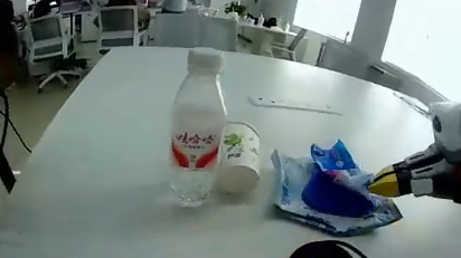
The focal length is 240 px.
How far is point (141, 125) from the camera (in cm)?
40.6
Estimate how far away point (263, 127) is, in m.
0.465
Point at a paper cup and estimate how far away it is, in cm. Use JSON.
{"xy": [238, 174], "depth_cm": 28.1}
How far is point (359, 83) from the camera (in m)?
1.126
